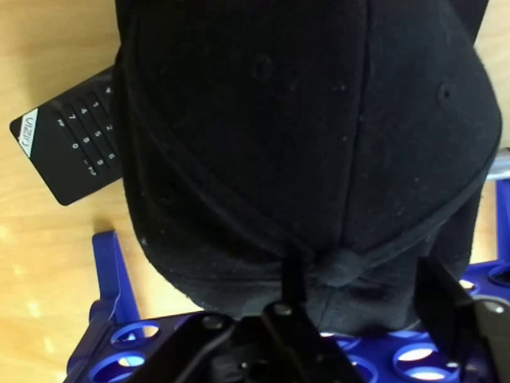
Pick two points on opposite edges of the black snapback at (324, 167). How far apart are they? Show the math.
Actual size ~ 15.3 cm
Edges: (123, 167), (488, 167)
Size in pixels = 488 - 123 = 365 px
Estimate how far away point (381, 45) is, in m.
0.15
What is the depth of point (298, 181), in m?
0.15
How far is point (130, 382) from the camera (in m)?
0.10
